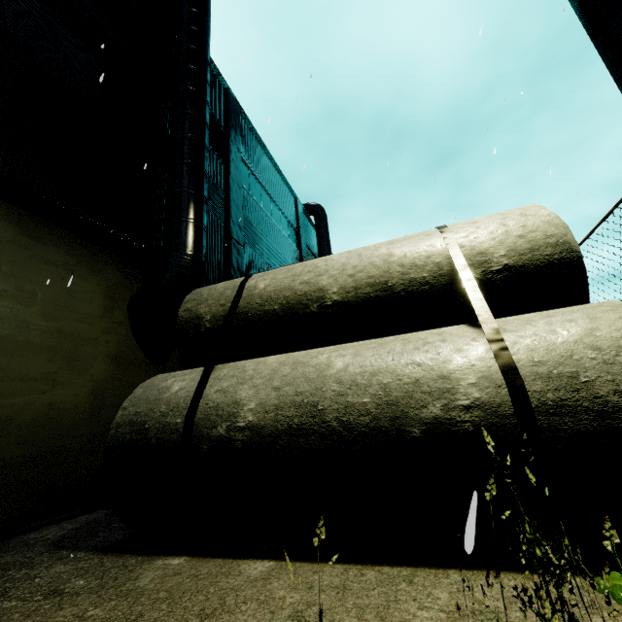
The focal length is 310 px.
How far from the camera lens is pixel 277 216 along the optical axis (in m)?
17.5

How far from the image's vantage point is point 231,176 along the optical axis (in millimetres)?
12289

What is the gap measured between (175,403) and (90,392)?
128 inches

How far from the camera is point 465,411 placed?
2.51 m

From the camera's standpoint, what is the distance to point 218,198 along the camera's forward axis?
11.4m

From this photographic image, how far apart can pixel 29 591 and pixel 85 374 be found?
12.3 ft

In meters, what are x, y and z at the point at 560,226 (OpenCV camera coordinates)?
(2.88, -0.97, 3.60)

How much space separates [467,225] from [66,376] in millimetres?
6806

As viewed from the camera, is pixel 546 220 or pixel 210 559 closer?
pixel 210 559

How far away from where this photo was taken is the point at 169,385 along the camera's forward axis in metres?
3.96

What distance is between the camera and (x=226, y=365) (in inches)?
160

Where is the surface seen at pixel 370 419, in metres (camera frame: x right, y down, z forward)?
(0.53, 0.95, 2.74)

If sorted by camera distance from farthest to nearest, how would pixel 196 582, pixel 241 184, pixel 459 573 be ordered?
pixel 241 184 → pixel 196 582 → pixel 459 573

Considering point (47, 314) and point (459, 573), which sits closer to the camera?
point (459, 573)

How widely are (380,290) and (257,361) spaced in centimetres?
184

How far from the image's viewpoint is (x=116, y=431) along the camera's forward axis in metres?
3.66

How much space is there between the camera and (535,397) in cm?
239

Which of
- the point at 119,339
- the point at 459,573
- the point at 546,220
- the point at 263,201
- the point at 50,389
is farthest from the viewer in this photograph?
the point at 263,201

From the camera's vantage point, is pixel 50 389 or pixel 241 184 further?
pixel 241 184

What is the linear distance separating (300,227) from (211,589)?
63.8 ft

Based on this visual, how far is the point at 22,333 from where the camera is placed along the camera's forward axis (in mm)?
4871

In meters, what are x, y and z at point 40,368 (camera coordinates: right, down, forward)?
(-4.35, 0.93, 5.00)

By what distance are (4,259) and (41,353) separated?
5.11 ft
